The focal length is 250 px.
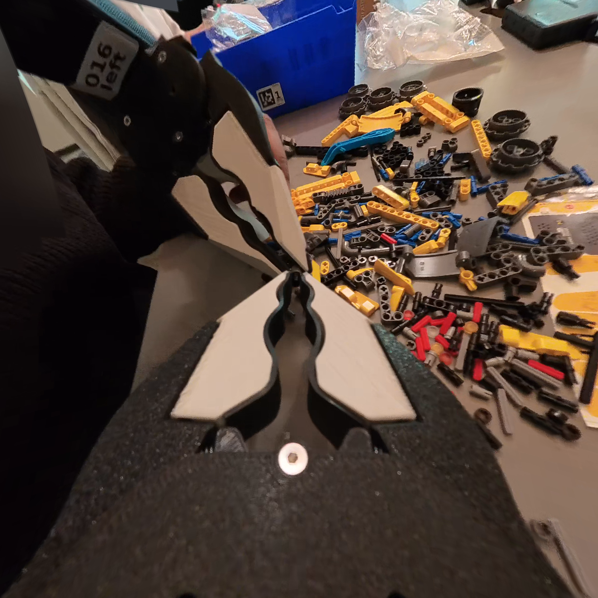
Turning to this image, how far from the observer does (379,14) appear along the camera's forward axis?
0.382 m

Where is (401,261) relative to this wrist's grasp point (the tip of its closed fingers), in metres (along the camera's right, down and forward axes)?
(0.084, -0.017, 0.054)

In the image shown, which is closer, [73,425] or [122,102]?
[122,102]

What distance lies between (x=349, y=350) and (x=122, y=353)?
24.4 cm

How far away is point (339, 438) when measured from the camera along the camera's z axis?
76mm

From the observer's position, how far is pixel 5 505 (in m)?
0.152

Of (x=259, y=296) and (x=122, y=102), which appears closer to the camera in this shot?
(x=259, y=296)

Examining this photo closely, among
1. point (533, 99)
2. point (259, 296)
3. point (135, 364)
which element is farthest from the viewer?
point (533, 99)

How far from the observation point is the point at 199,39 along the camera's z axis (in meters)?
0.453

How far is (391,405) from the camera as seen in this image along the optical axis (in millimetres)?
67

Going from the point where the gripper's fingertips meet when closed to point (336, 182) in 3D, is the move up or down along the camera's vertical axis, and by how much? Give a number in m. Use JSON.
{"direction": "up", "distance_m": 0.120}

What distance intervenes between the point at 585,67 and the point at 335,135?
0.292m

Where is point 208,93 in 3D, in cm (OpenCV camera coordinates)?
(-5.3, -12.0, 14.6)

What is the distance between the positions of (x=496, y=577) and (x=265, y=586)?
0.035 metres

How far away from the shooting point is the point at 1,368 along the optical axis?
0.153 meters

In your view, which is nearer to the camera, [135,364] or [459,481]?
[459,481]

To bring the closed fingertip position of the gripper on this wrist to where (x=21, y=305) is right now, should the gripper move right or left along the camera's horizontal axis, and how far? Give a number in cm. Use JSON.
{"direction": "left", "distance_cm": 18.9}

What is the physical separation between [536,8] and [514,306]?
1.631ft

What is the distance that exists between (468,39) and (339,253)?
1.440 ft

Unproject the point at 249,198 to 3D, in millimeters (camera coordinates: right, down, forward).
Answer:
(-29, -60, 150)

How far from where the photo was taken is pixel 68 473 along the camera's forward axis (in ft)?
0.598

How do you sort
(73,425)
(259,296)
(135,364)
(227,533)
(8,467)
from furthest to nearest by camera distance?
(135,364) > (73,425) > (8,467) > (259,296) > (227,533)

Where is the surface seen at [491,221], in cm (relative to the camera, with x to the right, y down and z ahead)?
(14.2, -5.7, 18.5)

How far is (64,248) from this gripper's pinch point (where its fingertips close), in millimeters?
210

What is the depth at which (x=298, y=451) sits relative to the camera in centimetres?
5.8

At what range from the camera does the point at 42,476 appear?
0.171m

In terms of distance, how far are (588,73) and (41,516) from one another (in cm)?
65.4
